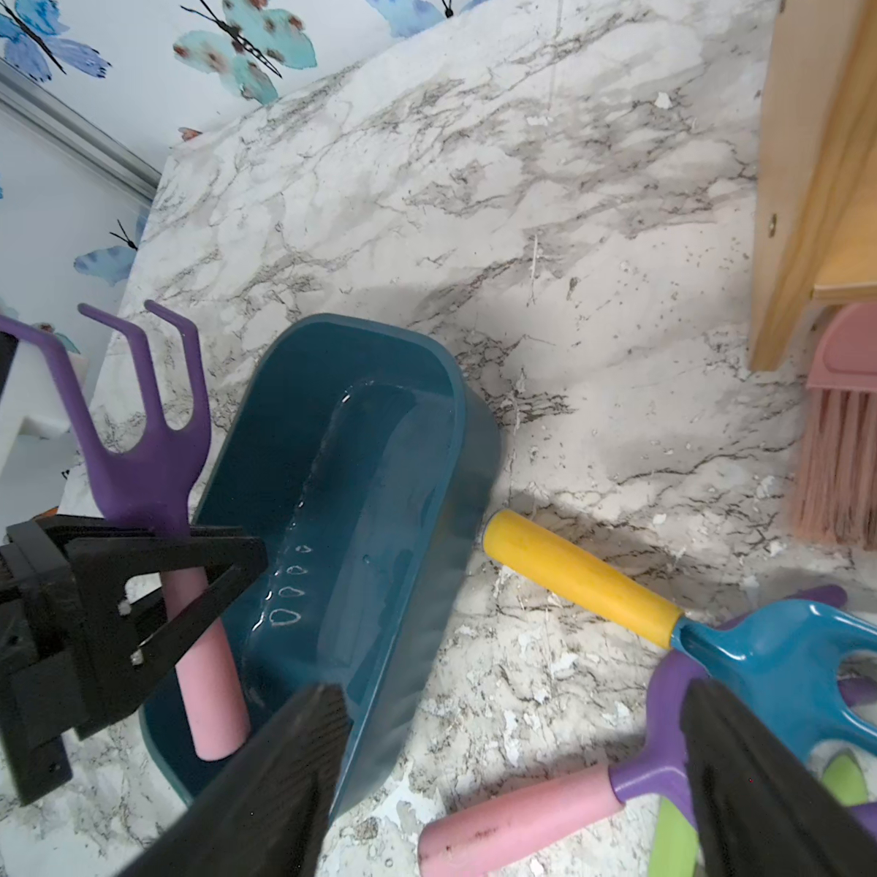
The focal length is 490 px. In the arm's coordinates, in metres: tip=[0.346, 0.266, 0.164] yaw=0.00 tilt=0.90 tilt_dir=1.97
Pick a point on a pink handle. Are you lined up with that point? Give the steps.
Pink handle: at (481, 838)
Where the gripper would land if it went straight down: (647, 665)
Offset right in the picture ≈ -0.075 m
Offset up in the picture ≈ -0.068 m
Picture right, in the arm's axes = (cos(yaw), sin(yaw)) = (cos(0.00), sin(0.00)) = (1.000, 0.000)
Picture up, in the arm's axes = (-sin(yaw), cos(yaw)) = (0.000, 1.000)
Move = offset right × picture right + offset up × picture up = -0.075 × (1.000, 0.000) + (-0.068) × (0.000, 1.000) = (-0.075, -0.068) m
Goal = tip + move = (0.346, 0.266) + (-0.075, -0.068) = (0.271, 0.198) m
Length of the move = √((-0.075)² + (-0.068)²) = 0.101 m
Lined up (within 0.02 m)? 0.101 ≥ 0.02, so no
